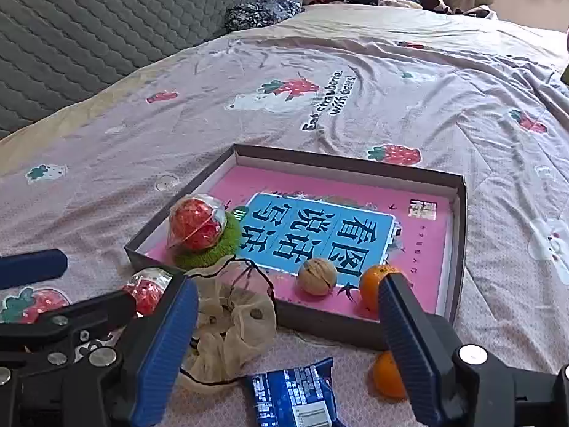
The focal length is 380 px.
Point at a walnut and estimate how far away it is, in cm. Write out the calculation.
Position in the image: (317, 277)
Edges: (308, 295), (326, 260)
Size in the image = √((326 - 308)² + (295 - 260)²) = 39 px
Actual size ≈ 3.3 cm
Depth = focal length · actual size / size in the image = 380 · 3.3 / 39 = 32.2 cm
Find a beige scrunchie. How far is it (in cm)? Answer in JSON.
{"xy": [230, 332], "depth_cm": 23.5}
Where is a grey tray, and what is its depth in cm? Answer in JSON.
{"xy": [461, 234], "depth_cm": 33.6}
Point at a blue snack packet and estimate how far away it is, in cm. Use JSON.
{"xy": [298, 409], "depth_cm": 20.7}
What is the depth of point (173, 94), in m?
0.741
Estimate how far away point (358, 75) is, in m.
0.737
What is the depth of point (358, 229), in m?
0.385
